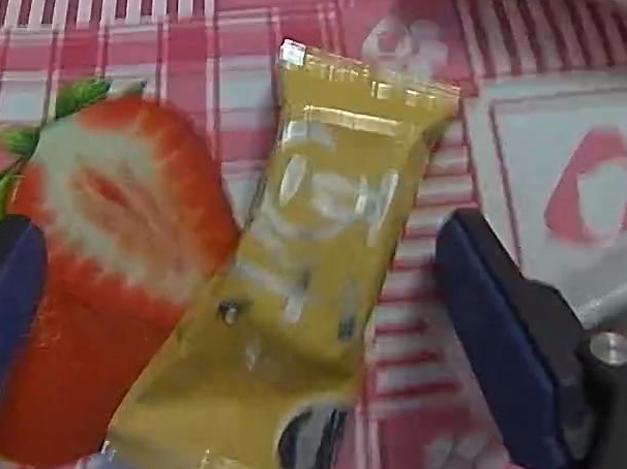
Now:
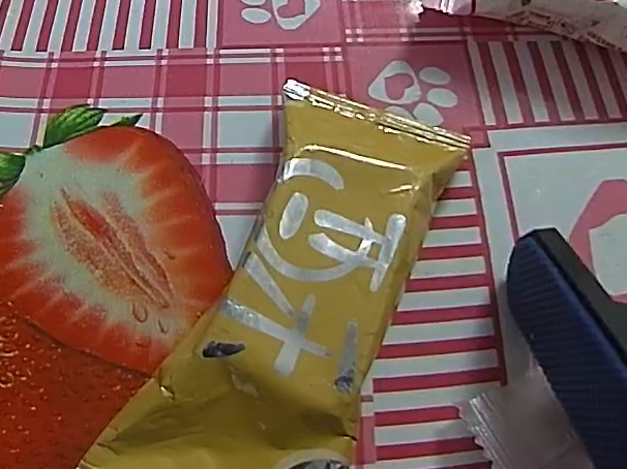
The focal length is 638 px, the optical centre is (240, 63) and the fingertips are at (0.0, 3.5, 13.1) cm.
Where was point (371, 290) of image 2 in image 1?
[368, 243]
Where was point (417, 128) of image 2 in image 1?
[409, 82]
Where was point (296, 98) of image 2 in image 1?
[292, 59]
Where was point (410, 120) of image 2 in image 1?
[402, 73]
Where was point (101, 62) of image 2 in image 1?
[106, 31]
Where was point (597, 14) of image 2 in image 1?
out of view
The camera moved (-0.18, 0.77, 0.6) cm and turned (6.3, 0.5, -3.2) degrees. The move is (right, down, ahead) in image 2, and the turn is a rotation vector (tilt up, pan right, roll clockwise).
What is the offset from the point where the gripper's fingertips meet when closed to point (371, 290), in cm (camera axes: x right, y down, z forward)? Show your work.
In image 1: (368, 243)
Lens distortion: too large to triangulate
Estimated depth ≈ 9.7 cm
Right of the camera ≈ 2.1 cm
Down from the camera ≈ 3.7 cm
From the fingertips = (right, down, depth) - fingertips = (2.1, 3.7, 9.7) - (0.0, 3.5, 13.1) = (2.1, 0.2, -3.4) cm
Would closing now pinch that exact spot? maybe
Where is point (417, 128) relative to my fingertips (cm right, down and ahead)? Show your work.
In image 1: (409, 82)
Lens distortion: small
Without the rotation = (409, 82) rotated by (-6.3, -0.5, 3.2) degrees = (401, 162)
Parallax in y = 162 - 128 = 34 px
Pixels from centre = 162 - 63 = 99 px
Depth = (focal length * move down - pixels from centre * move ahead) / parallax = (638 * 0.77 - 99 * 0.6) / 34 = (491.26 - 59.4) / 34 = 431.86 / 34 = 12.7 cm
Right of the camera = (x - centre x) * depth / focal length = (417 - 240) * 12.7 / 638 = 3.5 cm
Down from the camera = (y - centre y) * depth / focal length = (128 - 63) * 12.7 / 638 = 1.3 cm
From the fingertips = (right, down, depth) - fingertips = (3.5, 1.3, 12.7) - (0.0, 3.5, 13.1) = (3.5, -2.2, -0.4) cm
Would closing now pinch that exact spot? no
